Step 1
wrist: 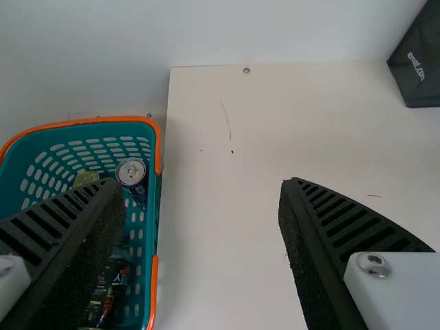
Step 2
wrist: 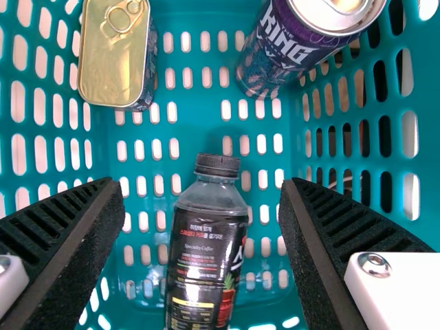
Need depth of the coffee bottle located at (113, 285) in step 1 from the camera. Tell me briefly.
It's about 0.470 m away.
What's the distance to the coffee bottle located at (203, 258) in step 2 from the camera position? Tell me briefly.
Around 0.213 m.
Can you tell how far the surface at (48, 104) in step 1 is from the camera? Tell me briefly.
I'd estimate 0.659 m.
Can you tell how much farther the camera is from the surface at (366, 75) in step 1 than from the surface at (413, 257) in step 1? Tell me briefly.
Close to 0.509 m.
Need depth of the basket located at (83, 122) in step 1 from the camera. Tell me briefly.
About 0.492 m from the camera.
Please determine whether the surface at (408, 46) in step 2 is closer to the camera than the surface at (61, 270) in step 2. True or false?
false
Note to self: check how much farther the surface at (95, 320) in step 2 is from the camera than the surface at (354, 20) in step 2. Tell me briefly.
Looks like 0.106 m.
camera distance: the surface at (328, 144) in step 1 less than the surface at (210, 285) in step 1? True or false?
false
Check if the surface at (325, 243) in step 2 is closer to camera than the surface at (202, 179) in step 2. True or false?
true
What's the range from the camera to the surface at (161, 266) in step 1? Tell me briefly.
About 0.414 m.
